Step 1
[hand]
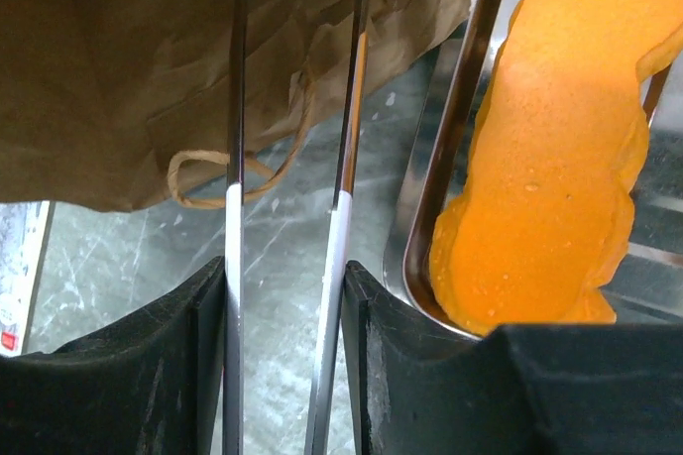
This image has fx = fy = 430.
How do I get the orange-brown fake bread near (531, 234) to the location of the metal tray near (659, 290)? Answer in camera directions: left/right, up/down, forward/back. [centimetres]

5.8 cm right, then 2.3 cm down, then 1.1 cm forward

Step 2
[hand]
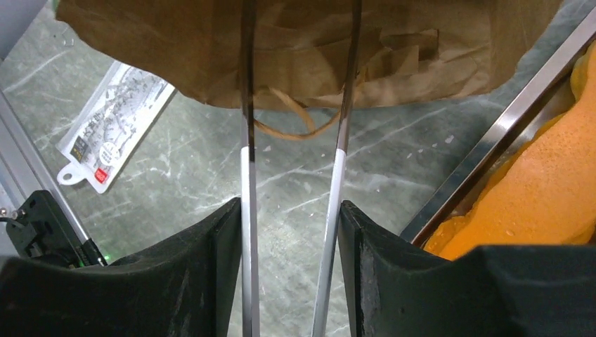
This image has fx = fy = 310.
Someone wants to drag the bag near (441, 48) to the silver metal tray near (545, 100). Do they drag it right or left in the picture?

right

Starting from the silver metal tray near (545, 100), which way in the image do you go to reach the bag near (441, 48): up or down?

up

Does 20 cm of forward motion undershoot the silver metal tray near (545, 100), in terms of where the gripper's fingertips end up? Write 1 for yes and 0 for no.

0

